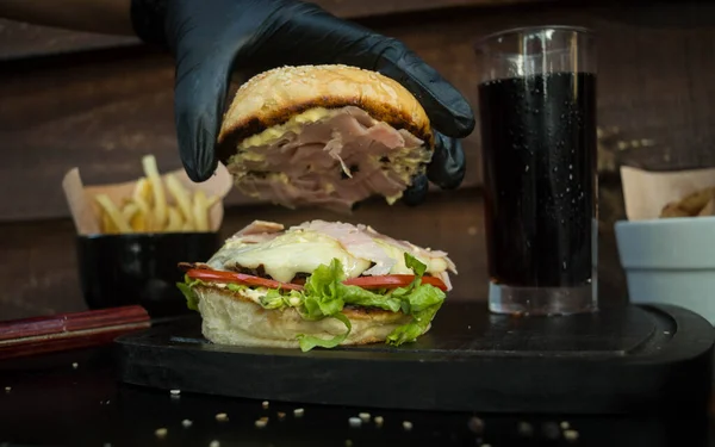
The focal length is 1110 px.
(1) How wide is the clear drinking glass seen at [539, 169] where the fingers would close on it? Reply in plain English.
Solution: Looks like 6.4 cm.
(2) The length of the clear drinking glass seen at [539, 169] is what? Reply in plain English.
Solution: 16.3 cm.
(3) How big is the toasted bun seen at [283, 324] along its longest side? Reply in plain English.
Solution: 9.6 cm or so.
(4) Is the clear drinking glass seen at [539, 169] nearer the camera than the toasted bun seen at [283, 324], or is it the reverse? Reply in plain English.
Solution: Looks like the toasted bun.
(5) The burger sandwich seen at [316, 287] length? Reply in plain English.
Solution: 12.7 cm.
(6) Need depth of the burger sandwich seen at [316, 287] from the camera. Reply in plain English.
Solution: It's 50.4 cm away.
